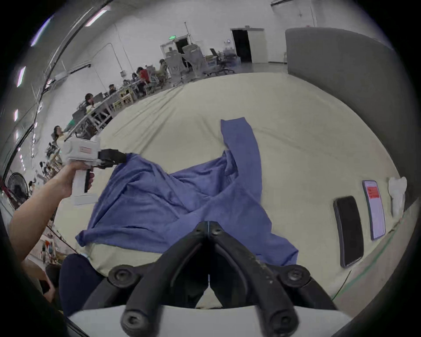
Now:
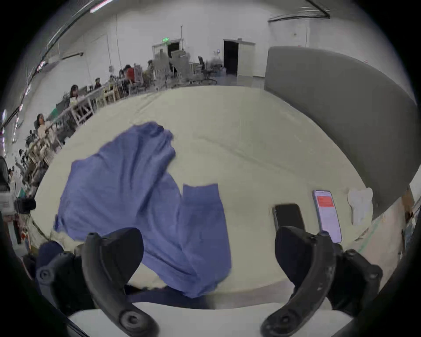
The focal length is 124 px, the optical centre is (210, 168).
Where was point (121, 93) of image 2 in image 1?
[138, 94]
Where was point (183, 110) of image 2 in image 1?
[213, 100]
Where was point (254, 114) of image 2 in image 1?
[289, 99]
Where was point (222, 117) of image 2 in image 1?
[259, 104]
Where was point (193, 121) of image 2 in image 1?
[229, 111]
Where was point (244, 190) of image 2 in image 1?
[304, 183]
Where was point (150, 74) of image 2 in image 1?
[164, 73]
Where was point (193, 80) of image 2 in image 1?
[209, 72]
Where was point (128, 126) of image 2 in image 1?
[155, 123]
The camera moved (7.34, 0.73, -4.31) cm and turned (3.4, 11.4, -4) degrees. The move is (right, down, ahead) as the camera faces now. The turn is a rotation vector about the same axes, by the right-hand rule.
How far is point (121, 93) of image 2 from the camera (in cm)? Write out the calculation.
In image 1: (138, 94)
Lens distortion: too large to triangulate
Depth ≈ 351.9 cm
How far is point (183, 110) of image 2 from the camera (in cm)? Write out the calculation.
In image 1: (213, 100)
Lens distortion: too large to triangulate
Depth ≈ 63.7 cm
